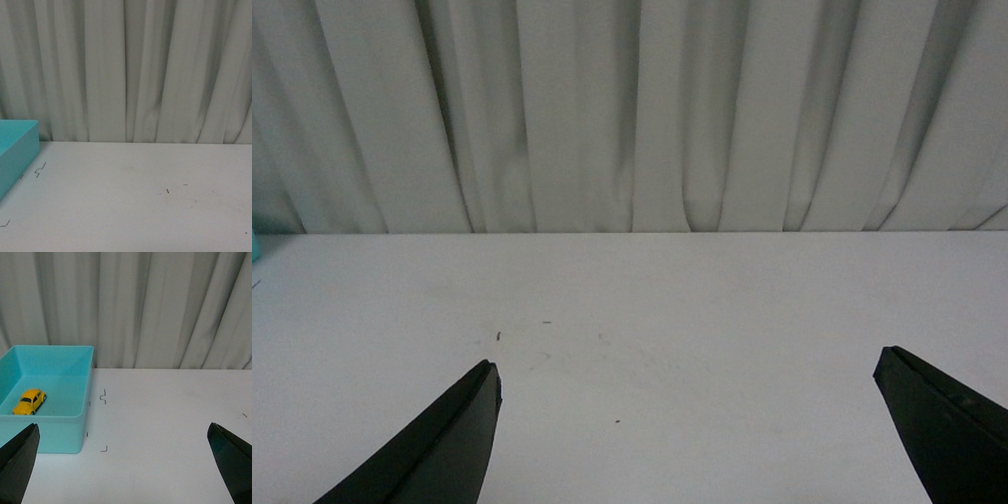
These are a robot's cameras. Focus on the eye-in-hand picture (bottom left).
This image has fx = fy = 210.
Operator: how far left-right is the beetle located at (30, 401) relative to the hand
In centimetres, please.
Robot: 16.8 to the left
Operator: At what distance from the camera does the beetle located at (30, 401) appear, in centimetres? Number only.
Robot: 47.1
